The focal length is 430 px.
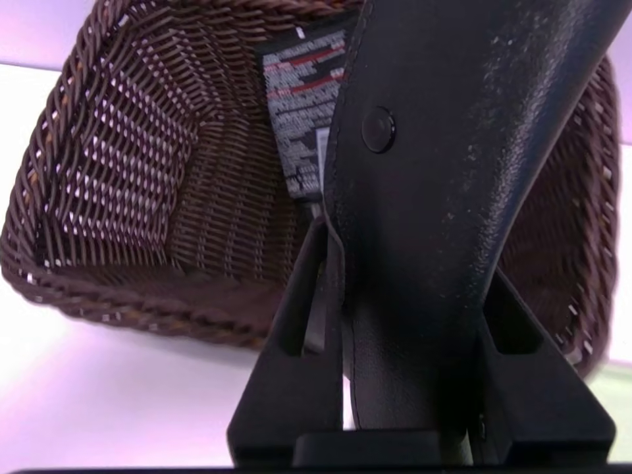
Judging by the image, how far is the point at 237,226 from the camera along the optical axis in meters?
0.311

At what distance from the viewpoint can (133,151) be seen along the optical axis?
28.8 cm

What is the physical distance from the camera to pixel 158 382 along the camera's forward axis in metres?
0.293

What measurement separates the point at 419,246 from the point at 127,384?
0.281 metres

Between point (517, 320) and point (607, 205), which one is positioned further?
point (607, 205)

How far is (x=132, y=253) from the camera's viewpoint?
0.923 feet

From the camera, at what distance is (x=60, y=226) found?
0.802 feet

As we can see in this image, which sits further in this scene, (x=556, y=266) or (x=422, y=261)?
(x=556, y=266)

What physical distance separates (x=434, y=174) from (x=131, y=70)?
267mm

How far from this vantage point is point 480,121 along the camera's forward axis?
0.064 meters

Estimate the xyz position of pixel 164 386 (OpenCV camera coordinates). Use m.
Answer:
(-0.100, 0.100, 0.292)

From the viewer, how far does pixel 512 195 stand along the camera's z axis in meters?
0.066

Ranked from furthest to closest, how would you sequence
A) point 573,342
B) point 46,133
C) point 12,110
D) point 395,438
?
point 12,110 > point 46,133 > point 573,342 > point 395,438

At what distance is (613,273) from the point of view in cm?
17.7

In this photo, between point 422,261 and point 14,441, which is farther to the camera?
point 14,441

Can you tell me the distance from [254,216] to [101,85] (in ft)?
0.402

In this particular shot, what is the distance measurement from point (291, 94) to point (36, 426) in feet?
0.898

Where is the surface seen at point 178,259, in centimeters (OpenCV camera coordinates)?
(-9.5, 1.6, 30.7)

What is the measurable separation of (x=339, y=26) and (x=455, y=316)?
8.43 inches

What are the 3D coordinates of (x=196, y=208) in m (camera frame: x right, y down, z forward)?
(-0.086, -0.021, 0.318)

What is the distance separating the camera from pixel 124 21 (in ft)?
0.884

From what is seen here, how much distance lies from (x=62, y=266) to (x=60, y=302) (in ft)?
0.106

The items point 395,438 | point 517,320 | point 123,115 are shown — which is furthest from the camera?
point 123,115
